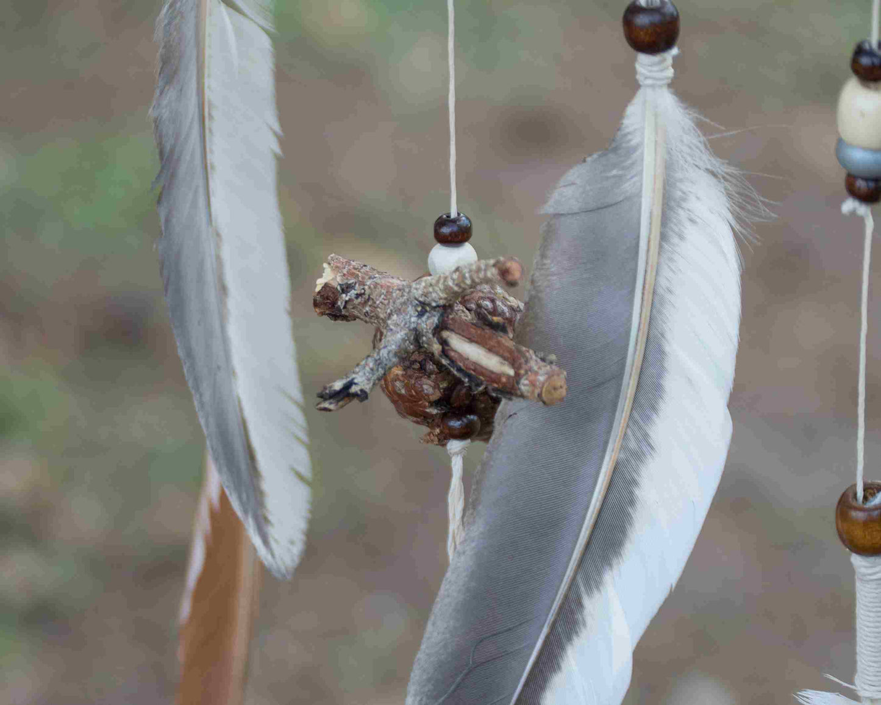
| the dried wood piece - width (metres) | 0.027 |
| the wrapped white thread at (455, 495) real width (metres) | 0.003 |
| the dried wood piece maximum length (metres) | 0.046 |
